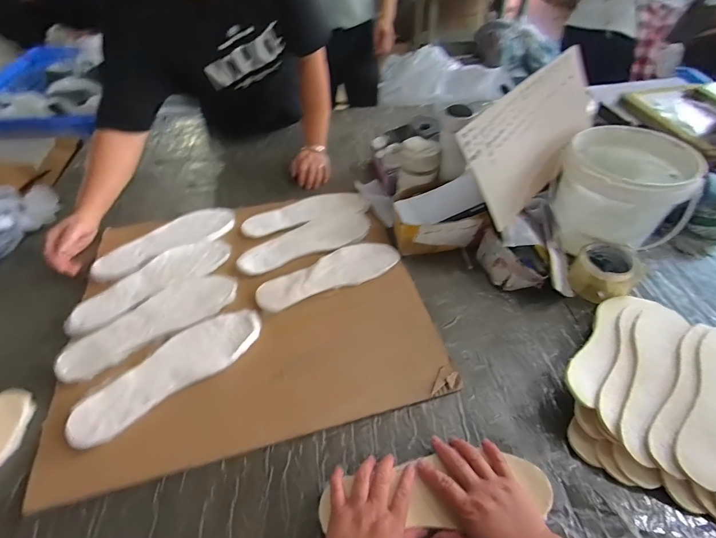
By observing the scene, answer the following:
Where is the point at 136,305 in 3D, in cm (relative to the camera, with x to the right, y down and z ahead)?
(-39.3, 6.5, 66.7)

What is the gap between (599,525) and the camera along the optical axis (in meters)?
0.449

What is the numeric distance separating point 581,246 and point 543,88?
0.997ft

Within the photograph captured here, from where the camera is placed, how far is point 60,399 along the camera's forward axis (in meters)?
0.556

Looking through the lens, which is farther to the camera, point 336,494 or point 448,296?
point 448,296

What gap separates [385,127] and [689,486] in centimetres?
99.6

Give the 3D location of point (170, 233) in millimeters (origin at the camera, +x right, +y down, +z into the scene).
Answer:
(-388, -73, 777)

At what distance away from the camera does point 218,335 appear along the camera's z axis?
61.3 cm

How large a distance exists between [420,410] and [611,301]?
380 mm

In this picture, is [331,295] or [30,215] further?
[30,215]

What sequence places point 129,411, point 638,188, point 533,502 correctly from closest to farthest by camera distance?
1. point 533,502
2. point 129,411
3. point 638,188

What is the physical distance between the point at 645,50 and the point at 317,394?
150.5cm

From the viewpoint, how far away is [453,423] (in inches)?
21.44

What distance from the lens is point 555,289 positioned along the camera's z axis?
687mm

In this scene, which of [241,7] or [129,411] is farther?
[241,7]

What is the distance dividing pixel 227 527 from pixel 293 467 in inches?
3.87

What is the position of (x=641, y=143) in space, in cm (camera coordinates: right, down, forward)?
(53.8, -23.7, 71.1)

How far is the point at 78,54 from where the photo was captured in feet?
4.928

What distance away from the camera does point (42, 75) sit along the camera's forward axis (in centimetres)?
141.6

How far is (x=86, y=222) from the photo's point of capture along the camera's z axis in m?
0.736

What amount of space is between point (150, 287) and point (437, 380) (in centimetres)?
53.6

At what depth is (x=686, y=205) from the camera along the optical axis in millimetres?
681

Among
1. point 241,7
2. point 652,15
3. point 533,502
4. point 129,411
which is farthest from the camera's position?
point 652,15
